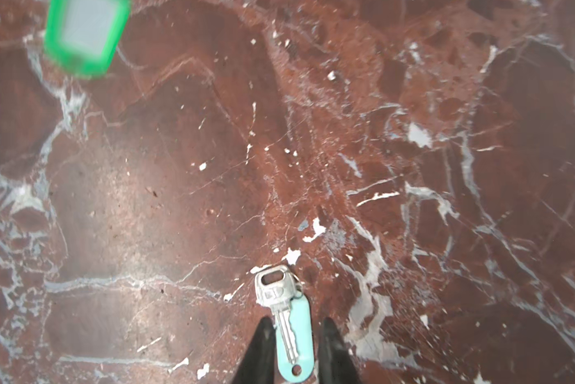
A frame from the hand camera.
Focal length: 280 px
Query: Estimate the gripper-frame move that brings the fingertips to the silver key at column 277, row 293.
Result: 0.8cm to the left; 5.5cm down; 6.2cm forward.
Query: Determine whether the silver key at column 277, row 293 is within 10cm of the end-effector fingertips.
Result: Yes.
